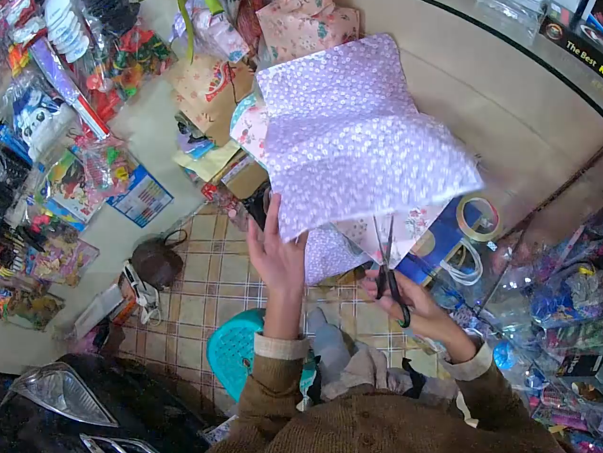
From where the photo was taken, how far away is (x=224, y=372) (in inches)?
34.87

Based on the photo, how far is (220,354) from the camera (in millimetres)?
914

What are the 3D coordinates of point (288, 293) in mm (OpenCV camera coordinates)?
(-20, 93, 397)

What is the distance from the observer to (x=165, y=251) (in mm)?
1593

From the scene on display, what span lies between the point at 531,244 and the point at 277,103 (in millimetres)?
654

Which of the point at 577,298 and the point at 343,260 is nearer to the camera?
the point at 577,298

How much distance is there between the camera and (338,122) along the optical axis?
47.9 centimetres

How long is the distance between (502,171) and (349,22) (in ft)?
1.43

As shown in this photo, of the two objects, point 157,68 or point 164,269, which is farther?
point 164,269

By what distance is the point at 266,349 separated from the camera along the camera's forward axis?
0.39 metres

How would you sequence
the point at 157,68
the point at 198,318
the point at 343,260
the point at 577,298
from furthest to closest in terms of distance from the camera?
the point at 198,318
the point at 343,260
the point at 157,68
the point at 577,298

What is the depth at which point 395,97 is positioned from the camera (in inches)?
22.27

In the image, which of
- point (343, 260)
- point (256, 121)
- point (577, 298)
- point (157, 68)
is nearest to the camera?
point (577, 298)

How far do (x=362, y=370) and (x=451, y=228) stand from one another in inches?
15.25

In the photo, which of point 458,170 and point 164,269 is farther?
point 164,269

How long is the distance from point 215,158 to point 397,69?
2.742ft

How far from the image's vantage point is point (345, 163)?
451mm

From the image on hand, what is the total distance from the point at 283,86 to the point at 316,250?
0.69 meters

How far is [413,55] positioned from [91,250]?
162.0cm

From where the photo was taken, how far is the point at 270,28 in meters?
0.54

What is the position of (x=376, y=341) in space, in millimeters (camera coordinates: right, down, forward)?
(358, 561, 1311)

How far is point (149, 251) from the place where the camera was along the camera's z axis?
1540mm

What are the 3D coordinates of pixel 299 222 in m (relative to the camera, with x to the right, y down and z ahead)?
(-0.003, -0.005, 0.408)
